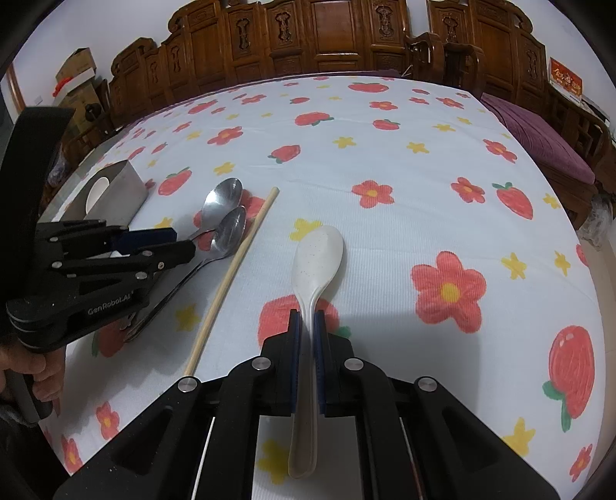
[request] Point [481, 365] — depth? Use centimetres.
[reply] 10.0
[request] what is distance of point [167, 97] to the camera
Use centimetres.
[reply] 107.6
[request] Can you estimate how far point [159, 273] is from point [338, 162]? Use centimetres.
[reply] 19.3
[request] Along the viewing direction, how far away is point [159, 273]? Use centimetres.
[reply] 17.0
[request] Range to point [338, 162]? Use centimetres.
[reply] 21.7
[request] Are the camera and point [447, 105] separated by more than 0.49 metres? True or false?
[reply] False
